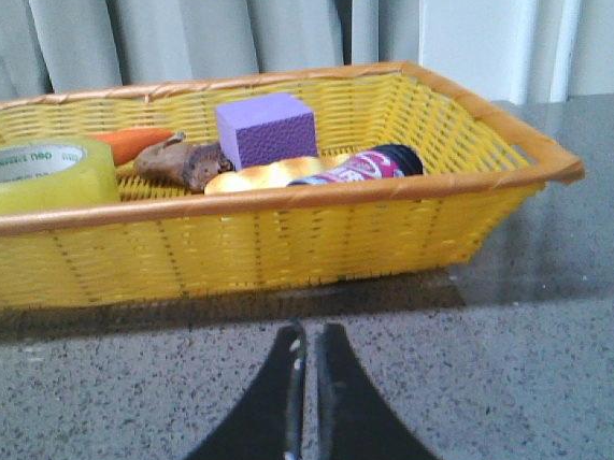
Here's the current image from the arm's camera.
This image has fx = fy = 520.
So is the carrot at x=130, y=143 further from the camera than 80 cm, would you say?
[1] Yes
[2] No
[2] No

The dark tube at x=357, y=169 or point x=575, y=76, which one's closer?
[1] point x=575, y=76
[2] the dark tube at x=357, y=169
[2] the dark tube at x=357, y=169

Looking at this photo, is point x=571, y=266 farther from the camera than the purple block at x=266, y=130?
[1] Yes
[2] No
[2] No

